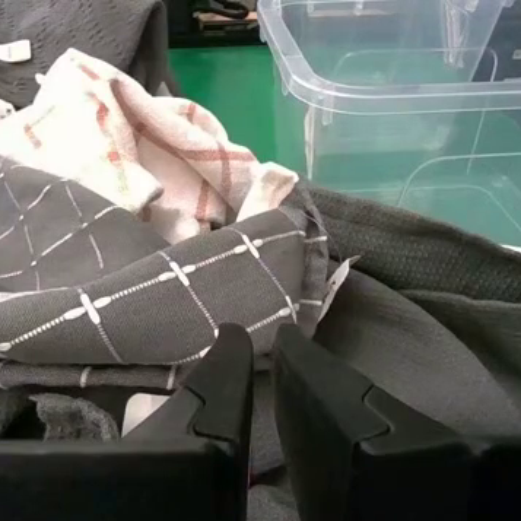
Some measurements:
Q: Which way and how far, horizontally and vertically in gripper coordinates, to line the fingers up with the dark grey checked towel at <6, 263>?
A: left 113 mm and down 22 mm
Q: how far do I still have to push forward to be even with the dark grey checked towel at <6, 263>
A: ~122 mm
